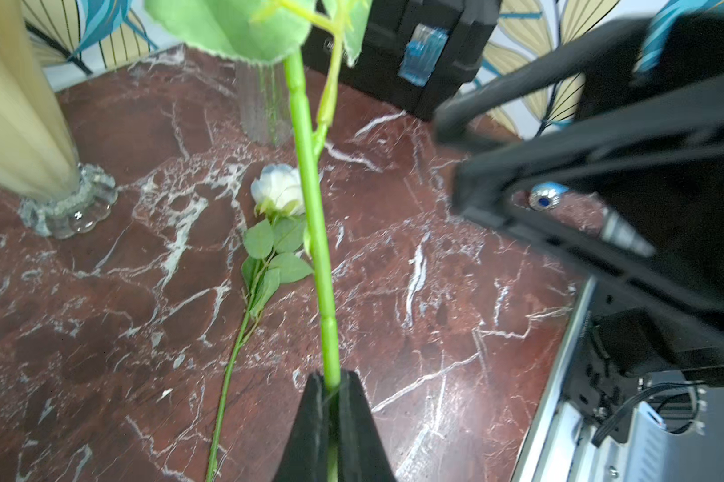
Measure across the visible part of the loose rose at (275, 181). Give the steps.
Physical span ~ 5.3 cm
Edges: (274, 164), (278, 212)
Span in the image = sqrt((278 - 274)**2 + (212 - 164)**2) = 48 px
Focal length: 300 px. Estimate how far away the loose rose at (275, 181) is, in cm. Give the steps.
Distance = focal length * physical span / span in the image = 300 * 5.3 / 48 = 33.1 cm
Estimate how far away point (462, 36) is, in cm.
40.2
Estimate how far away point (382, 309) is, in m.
0.357
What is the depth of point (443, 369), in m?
0.337
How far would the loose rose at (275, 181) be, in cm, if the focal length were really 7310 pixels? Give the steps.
Distance = focal length * physical span / span in the image = 7310 * 5.3 / 48 = 807.1 cm
